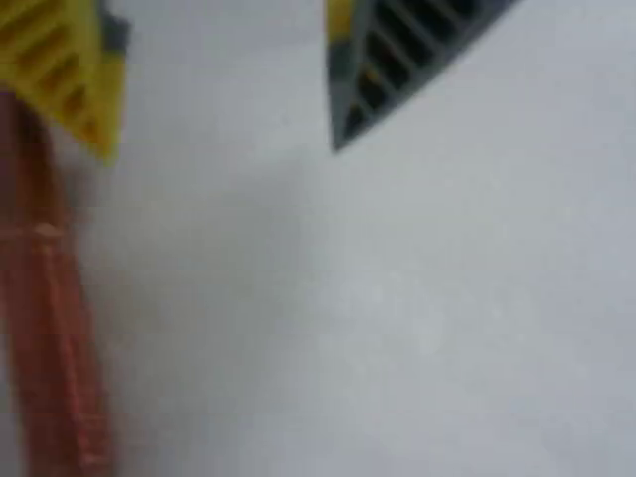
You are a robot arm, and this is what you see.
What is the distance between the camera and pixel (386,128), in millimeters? about 141 millimeters
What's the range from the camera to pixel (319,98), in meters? about 0.138 meters
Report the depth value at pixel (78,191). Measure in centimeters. about 15.2 centimeters
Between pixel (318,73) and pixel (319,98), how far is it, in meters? about 0.007 meters
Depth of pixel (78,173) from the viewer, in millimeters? about 150 millimeters
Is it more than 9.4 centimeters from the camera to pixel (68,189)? yes
